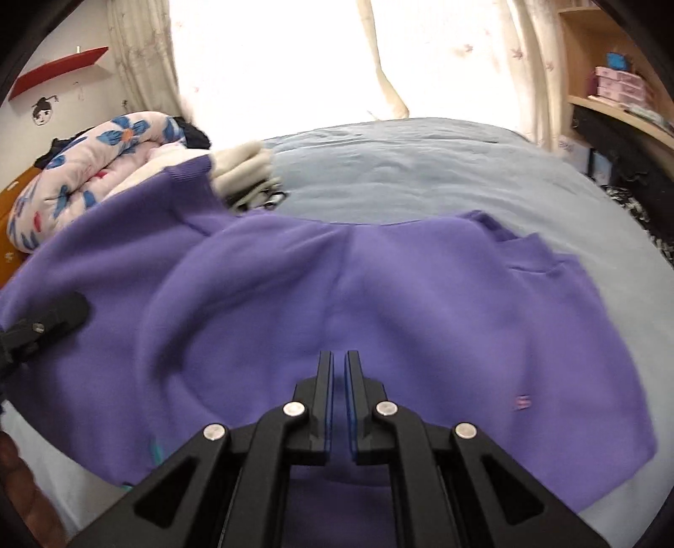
distance camera the spot at (x=518, y=196)
Answer in a sentence.
The spot at (x=518, y=196) sits about 337mm away.

How much depth separates the spot at (x=386, y=451) from the spot at (x=357, y=316)? Answer in a sentence.
That's about 83mm.

What's the range from the camera to the spot at (x=187, y=313)? Tell me briefly.
Approximately 121mm.

For this image, determine the depth of the spot at (x=305, y=190). Tell me briefly.
Depth: 443mm.

Give the depth of the spot at (x=305, y=420) relative to the camera. Answer in a sentence.
The spot at (x=305, y=420) sits about 73mm away.

What's the length of the vector from the spot at (x=386, y=451) to the spot at (x=404, y=151)? Tell me briefly.
approx 611mm

